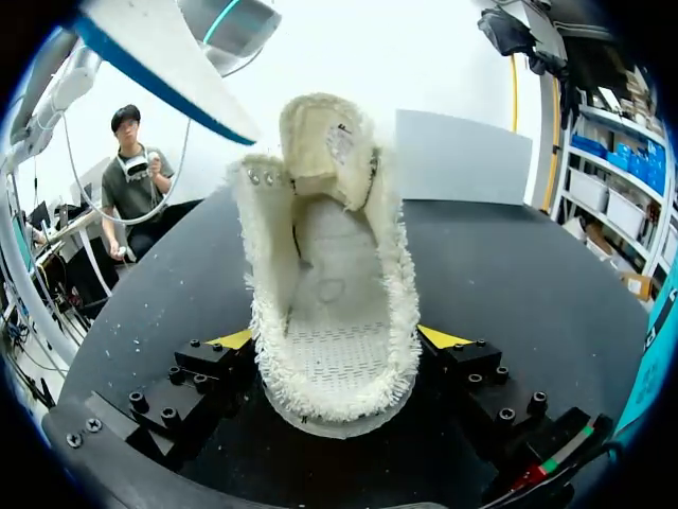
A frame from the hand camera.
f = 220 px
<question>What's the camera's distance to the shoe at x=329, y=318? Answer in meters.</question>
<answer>It's 0.125 meters away.</answer>
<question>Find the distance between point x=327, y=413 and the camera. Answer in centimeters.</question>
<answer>6.2 centimeters from the camera.</answer>
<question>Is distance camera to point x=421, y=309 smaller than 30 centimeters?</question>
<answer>Yes.</answer>
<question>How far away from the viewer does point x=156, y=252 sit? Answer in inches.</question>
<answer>Somewhere near 8.8 inches.</answer>
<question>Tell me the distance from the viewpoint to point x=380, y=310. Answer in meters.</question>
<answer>Approximately 0.126 meters.</answer>
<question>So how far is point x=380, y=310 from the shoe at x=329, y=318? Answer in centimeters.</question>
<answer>Somewhere around 3.0 centimeters.</answer>
